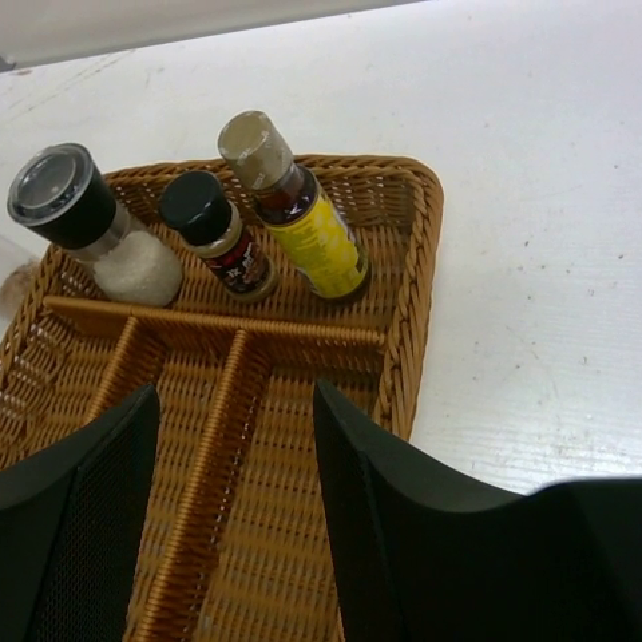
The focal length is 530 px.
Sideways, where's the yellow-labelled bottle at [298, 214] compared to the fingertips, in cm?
3.0 centimeters right
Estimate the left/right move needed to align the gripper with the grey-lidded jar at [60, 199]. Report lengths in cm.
10.8 centimeters left
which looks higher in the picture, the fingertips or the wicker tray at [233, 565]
the fingertips
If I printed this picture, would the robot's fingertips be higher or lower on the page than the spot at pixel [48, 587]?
higher
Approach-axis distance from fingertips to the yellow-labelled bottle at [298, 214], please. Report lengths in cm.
13.9 centimeters
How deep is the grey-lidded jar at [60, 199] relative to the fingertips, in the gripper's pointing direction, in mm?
178 millimeters
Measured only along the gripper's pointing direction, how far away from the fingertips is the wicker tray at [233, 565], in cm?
0.9 centimeters
